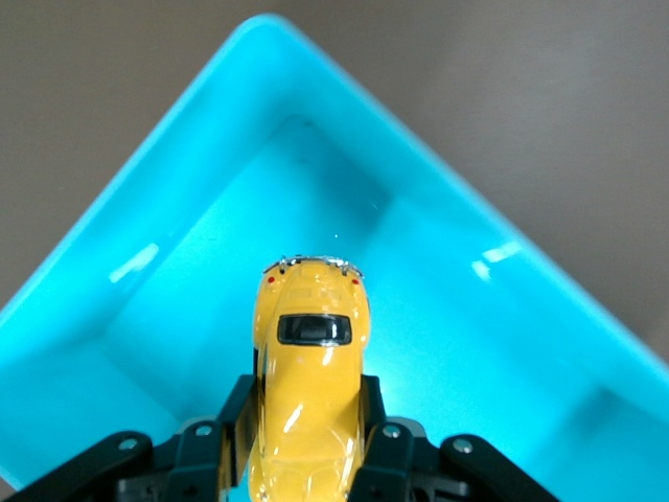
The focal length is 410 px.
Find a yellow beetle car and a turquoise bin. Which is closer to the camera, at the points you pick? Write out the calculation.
Yellow beetle car: at (312, 307), depth: about 15.1 cm
Turquoise bin: at (275, 159), depth: about 27.6 cm
Comparison: 15.1 < 27.6
Closer to the camera: yellow beetle car
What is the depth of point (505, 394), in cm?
27.5
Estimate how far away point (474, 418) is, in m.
0.277
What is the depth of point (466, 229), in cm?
21.8
